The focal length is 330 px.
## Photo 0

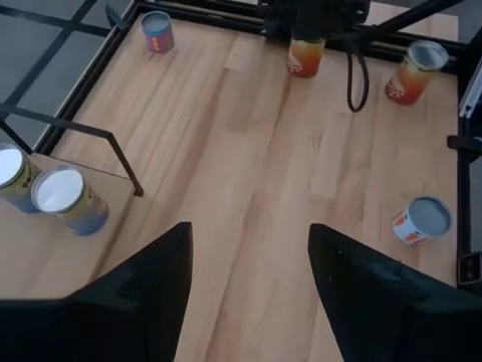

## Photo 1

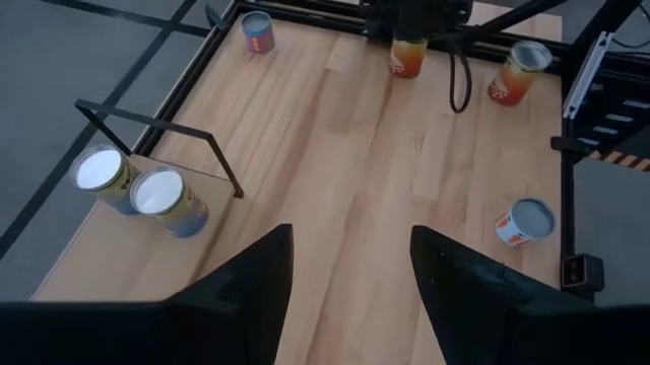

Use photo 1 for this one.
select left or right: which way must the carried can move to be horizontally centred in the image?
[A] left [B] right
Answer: [A] left
